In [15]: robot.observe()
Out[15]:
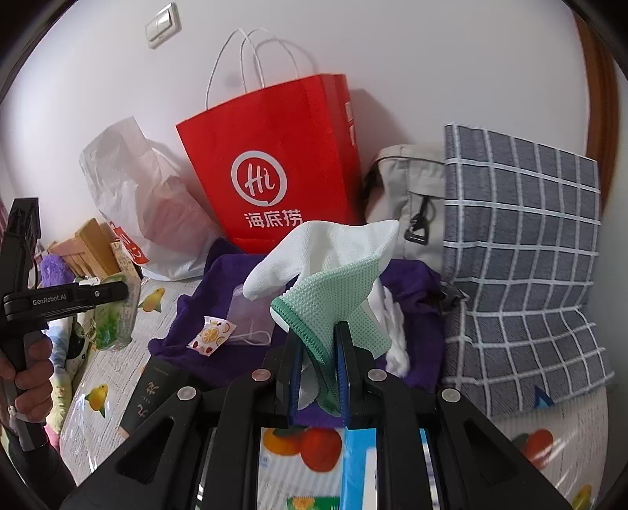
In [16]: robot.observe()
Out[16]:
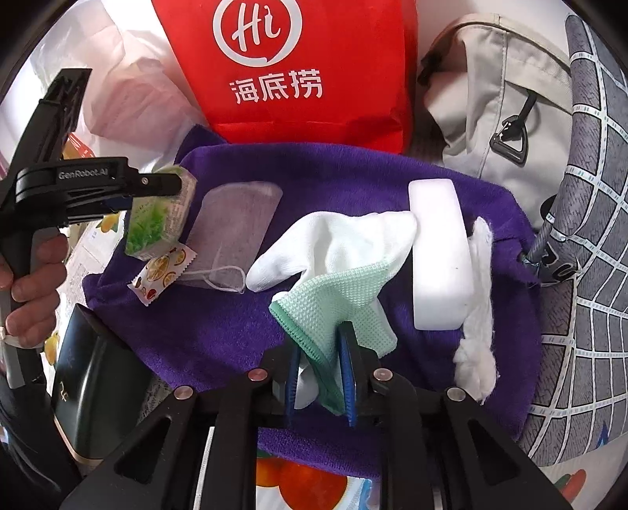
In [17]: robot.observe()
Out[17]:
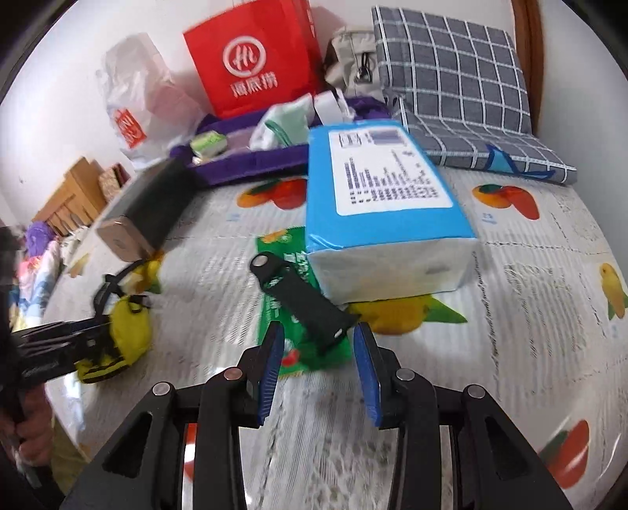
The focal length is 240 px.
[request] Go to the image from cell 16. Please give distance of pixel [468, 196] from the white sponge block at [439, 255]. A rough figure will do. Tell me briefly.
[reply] My estimate is 4 inches.
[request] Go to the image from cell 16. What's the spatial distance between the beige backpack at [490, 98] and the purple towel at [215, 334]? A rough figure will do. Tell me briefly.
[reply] That's roughly 11 inches.
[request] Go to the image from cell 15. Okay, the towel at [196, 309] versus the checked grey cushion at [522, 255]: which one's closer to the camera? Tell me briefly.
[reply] That's the checked grey cushion.
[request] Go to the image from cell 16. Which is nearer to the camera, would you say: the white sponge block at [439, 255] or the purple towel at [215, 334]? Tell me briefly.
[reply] Should be the white sponge block.
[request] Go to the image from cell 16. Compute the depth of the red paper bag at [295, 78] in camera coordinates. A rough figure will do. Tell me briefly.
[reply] That's 6 inches.
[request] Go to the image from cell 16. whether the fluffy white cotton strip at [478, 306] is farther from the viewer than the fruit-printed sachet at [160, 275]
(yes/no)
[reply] no
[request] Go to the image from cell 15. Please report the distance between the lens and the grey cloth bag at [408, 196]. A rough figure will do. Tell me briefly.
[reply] Depth: 11 inches.
